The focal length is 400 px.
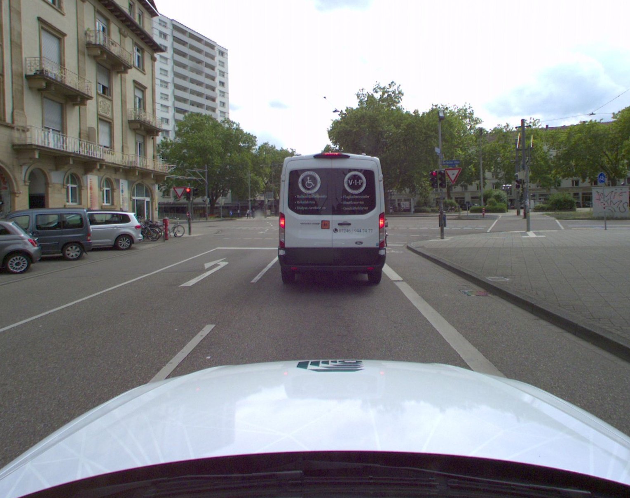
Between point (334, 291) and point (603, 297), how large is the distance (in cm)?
413

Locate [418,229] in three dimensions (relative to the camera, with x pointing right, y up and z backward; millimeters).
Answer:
(6454, 1253, -24779)

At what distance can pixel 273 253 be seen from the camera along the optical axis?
14095 mm

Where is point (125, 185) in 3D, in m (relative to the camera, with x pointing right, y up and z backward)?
(-13.69, 4.63, -29.01)

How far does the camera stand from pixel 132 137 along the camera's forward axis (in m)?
30.0

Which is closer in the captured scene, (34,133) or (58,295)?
(58,295)

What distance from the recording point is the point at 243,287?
25.6ft

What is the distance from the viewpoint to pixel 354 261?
7.19m

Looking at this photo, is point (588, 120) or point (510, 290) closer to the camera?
point (510, 290)

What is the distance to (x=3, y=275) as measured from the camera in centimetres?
1120

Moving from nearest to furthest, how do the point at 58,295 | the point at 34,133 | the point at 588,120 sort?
1. the point at 58,295
2. the point at 34,133
3. the point at 588,120

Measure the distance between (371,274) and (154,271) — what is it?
6.25 metres

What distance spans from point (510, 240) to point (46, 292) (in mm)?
14693

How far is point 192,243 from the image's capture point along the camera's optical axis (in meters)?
20.5

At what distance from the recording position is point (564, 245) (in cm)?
1189

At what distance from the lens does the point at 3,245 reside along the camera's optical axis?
11.1 metres

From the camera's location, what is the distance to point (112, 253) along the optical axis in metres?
16.1

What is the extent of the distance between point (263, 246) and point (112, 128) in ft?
57.3

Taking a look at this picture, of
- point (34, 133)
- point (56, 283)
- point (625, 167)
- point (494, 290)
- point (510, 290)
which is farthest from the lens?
point (625, 167)

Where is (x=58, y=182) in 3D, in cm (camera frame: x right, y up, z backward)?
(-1389, 360, -2175)

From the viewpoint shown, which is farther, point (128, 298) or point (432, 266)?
point (432, 266)

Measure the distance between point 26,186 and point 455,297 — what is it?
21037mm

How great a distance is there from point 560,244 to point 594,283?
6354 millimetres
